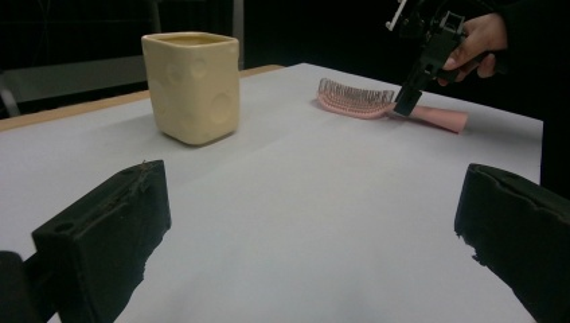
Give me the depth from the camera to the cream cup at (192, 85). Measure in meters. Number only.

0.290

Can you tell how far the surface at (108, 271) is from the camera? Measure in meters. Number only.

0.062

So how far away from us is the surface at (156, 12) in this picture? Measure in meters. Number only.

1.589

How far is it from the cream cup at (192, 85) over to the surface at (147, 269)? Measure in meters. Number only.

0.178

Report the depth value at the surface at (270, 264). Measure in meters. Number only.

0.200

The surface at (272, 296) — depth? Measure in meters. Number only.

0.179

